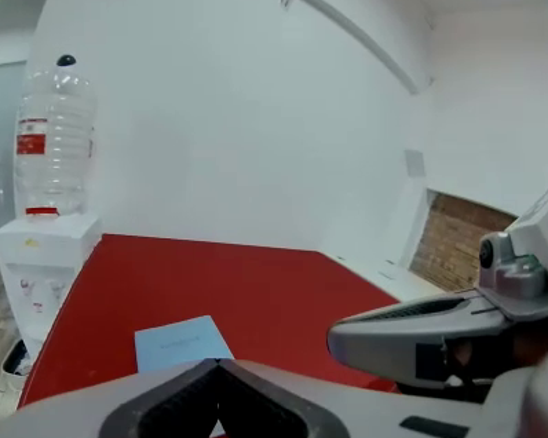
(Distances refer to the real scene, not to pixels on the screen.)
<question>Can you estimate how far point column 350, row 170 is from point column 335, row 254?</question>
<answer>0.528 meters.</answer>
<question>Work out how far point column 259, row 342 is from point column 288, row 153.</question>
<answer>0.877 meters.</answer>
<question>From this vantage point, how far off is the notebook?</question>
<answer>0.295 meters.</answer>
